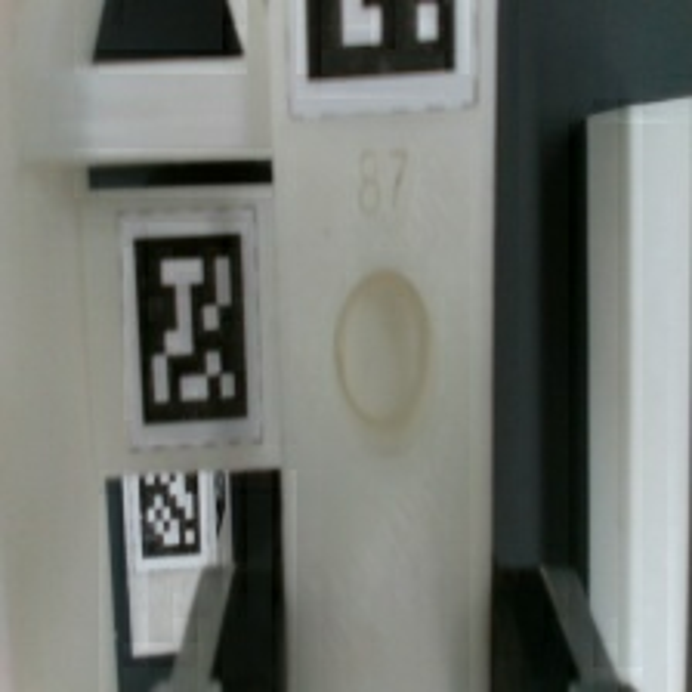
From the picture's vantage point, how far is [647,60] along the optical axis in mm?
180

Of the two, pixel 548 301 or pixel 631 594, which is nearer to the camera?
pixel 631 594

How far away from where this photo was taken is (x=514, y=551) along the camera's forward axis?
19.7cm

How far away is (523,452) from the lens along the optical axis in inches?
7.59

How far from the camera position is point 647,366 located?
159 mm

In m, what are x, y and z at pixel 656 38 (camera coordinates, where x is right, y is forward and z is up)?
(0.112, 0.179, 0.062)

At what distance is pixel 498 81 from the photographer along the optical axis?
0.591 feet

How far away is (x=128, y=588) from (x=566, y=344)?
171mm

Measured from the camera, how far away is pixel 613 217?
0.541 ft

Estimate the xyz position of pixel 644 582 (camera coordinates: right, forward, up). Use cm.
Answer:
(9.9, 16.5, -4.6)

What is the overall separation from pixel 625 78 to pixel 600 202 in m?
0.03

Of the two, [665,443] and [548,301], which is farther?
[548,301]

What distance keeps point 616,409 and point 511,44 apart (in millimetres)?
82

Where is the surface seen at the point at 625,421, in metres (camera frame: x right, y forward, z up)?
(0.091, 0.163, -0.015)

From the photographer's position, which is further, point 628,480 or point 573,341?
point 573,341

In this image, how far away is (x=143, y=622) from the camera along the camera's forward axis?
179 millimetres

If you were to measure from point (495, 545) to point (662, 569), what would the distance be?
0.186 ft

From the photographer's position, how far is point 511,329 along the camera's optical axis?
0.617 feet

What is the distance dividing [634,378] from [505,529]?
0.196 ft

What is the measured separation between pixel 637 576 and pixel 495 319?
0.07 metres

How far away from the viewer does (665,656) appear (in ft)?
0.56
